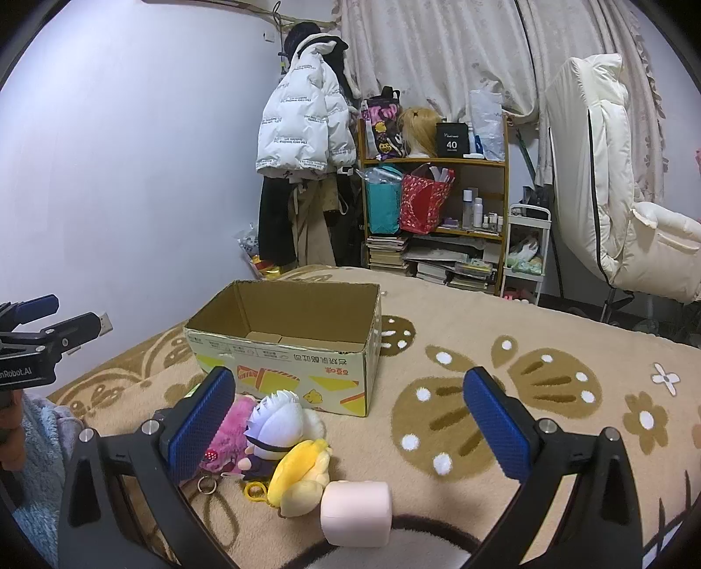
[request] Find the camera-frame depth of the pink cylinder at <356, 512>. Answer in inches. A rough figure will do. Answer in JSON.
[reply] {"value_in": 6}
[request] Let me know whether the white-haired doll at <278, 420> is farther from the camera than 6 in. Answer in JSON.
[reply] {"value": true}
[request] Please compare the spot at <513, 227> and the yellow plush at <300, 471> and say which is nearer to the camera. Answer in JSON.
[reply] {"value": "yellow plush at <300, 471>"}
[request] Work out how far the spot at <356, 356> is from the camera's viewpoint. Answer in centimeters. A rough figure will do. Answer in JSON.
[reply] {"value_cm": 26}
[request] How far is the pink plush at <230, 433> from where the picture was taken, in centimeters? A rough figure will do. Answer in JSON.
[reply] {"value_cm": 24}
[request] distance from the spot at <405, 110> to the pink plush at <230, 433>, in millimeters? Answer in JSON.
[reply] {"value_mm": 1443}
